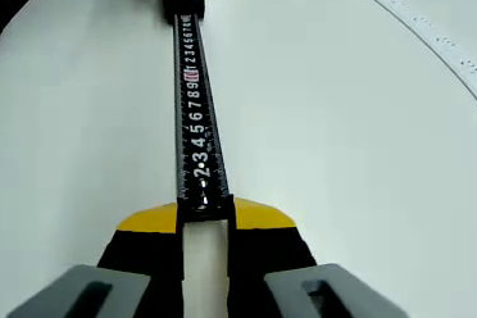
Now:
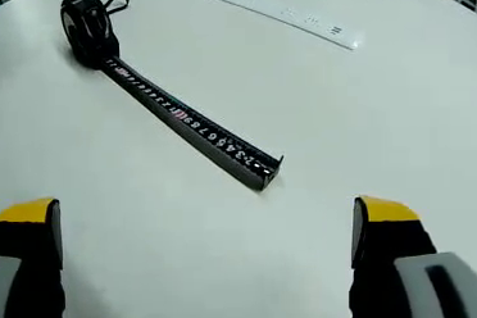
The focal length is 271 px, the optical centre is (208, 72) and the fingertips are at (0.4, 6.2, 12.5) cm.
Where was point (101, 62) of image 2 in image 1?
[175, 16]
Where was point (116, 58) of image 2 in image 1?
[195, 18]
